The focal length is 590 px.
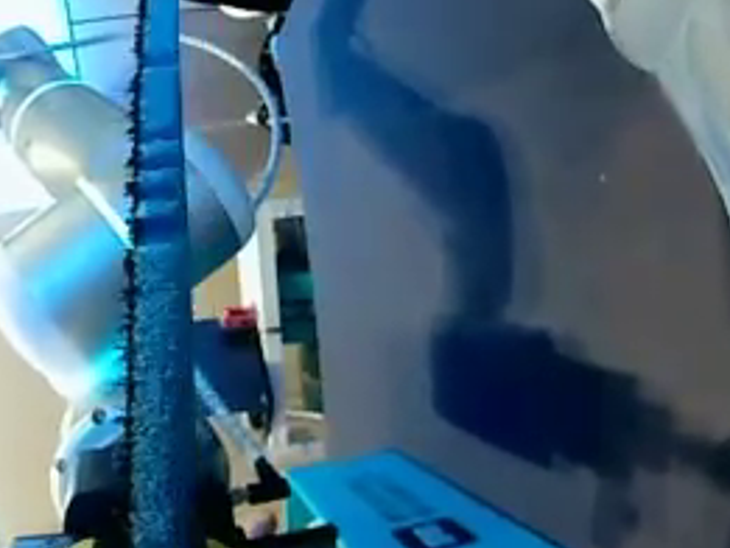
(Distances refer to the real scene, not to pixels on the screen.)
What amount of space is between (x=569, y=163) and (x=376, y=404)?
45.9 cm

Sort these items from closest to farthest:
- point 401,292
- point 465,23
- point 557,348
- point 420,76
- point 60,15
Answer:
1. point 557,348
2. point 465,23
3. point 420,76
4. point 401,292
5. point 60,15

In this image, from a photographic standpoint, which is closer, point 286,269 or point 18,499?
point 286,269

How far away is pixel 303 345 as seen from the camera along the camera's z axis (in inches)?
71.38

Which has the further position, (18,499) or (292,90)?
(18,499)

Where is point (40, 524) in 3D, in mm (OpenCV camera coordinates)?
(-1409, 1157, 2213)

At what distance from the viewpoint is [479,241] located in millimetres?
490

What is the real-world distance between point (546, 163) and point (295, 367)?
4.837 feet

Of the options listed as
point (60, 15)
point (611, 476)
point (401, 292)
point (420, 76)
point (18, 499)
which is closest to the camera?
point (611, 476)

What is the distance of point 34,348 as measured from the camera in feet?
1.011

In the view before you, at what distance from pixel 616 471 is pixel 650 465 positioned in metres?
0.032

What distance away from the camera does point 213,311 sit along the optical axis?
2265mm

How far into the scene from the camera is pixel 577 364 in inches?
15.04

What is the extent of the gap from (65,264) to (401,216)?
0.388 metres

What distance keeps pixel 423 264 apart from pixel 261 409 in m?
1.222

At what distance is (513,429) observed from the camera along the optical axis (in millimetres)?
456

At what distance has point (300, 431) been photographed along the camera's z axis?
71.12 inches

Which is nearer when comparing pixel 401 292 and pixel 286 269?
pixel 401 292

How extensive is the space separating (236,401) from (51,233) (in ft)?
4.665

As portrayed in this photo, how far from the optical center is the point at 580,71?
0.343 metres

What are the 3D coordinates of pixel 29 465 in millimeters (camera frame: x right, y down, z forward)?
(-1401, 836, 2142)

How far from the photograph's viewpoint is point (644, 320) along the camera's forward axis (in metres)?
0.320

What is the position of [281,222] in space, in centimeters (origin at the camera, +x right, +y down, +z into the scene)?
(-25.9, -16.1, 183.8)
